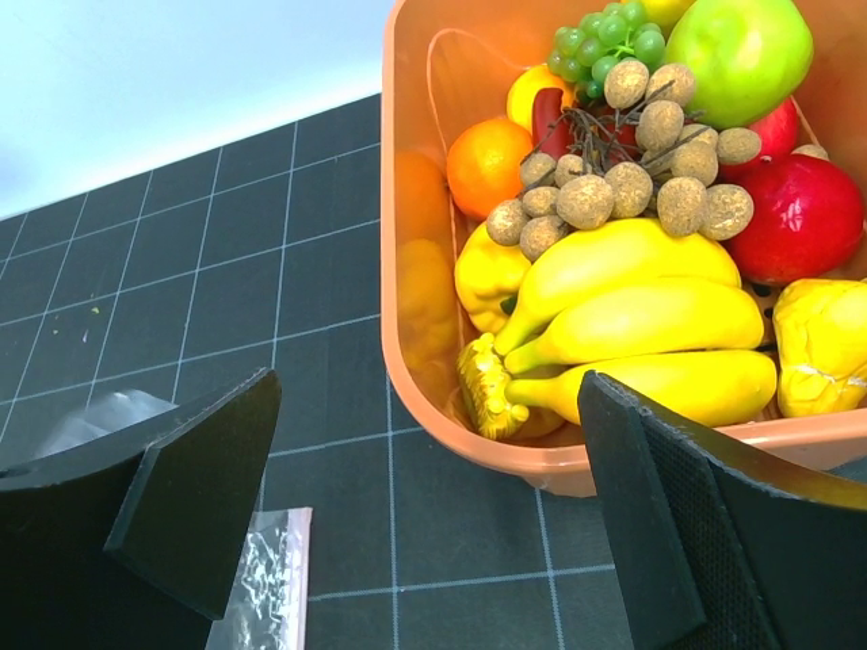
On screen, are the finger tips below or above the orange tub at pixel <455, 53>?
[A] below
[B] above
[A]
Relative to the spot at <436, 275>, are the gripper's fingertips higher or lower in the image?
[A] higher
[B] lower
[B]
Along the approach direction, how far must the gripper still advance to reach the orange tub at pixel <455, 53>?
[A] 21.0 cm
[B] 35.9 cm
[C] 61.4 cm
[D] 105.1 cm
[B]
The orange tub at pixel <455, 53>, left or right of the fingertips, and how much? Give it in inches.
0.7 in right
